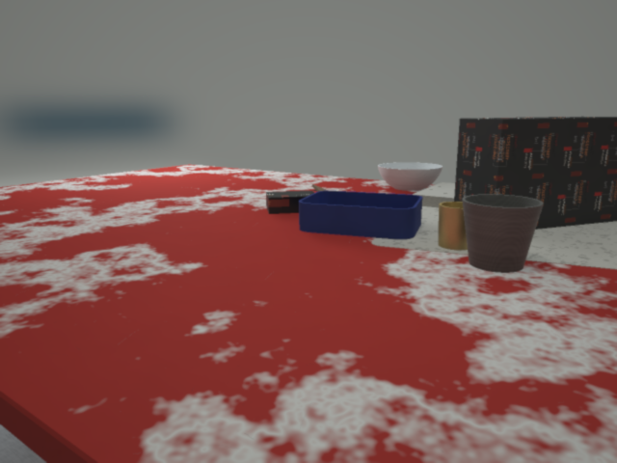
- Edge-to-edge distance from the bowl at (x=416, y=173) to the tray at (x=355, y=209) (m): 0.276
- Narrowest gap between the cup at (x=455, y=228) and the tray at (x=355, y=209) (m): 0.039
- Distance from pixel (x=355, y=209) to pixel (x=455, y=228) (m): 0.147
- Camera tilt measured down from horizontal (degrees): 14
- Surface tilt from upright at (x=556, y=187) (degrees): 0
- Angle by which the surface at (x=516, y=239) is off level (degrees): 80
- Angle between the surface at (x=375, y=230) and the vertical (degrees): 0
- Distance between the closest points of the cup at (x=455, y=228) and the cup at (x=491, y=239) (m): 0.021
